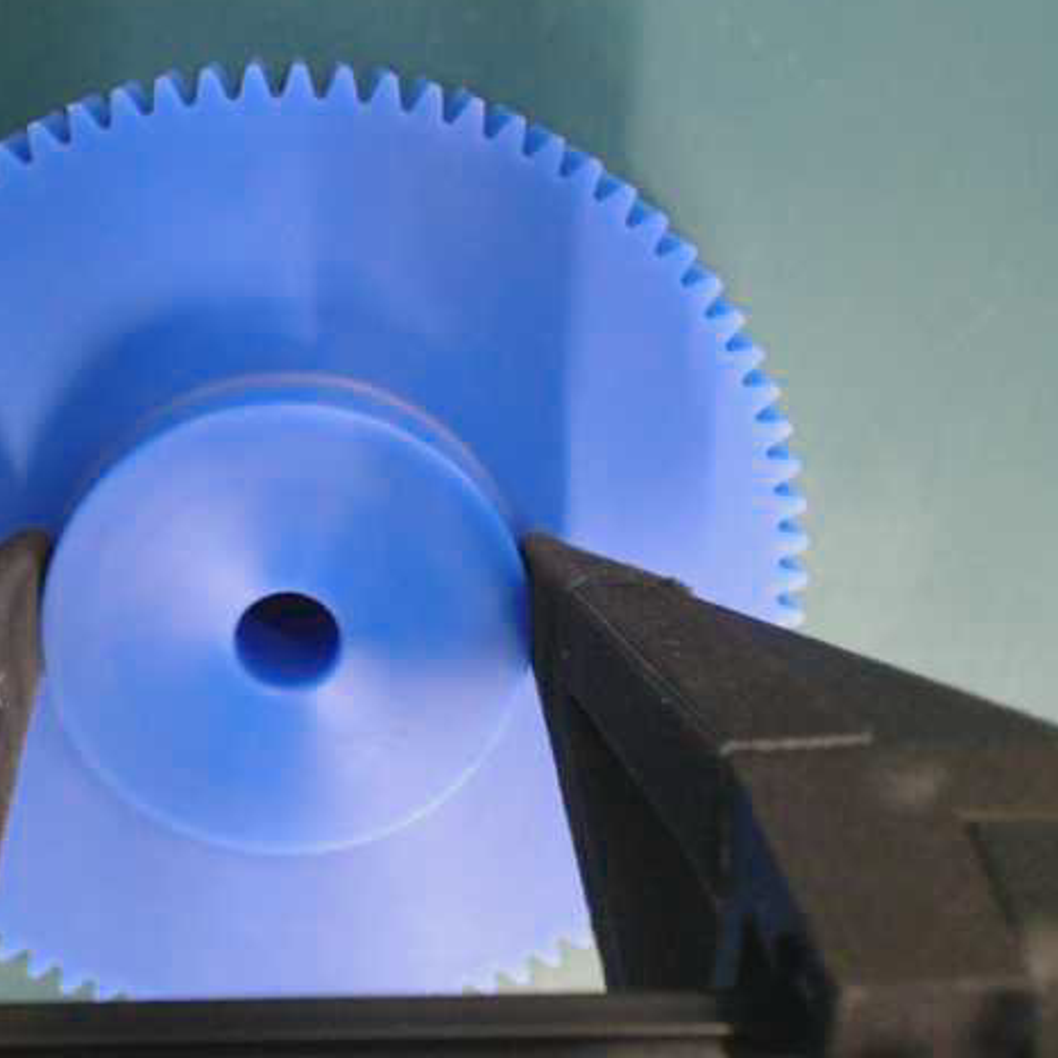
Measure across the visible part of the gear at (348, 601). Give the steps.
True span: about 11.6 cm
Edge pixels: (30, 127), (575, 939)
Span in the image = sqrt((575 - 30)^2 + (939 - 127)^2) = 978 px
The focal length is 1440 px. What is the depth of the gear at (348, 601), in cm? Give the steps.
Distance from the camera = focal length * true span / span in the image = 1440 * 11.6 / 978 = 17.1 cm
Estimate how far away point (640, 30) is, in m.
0.162
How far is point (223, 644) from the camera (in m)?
0.160
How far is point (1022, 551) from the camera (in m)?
0.191
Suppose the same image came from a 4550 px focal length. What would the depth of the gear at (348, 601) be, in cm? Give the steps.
Distance from the camera = focal length * true span / span in the image = 4550 * 11.6 / 978 = 54.0 cm
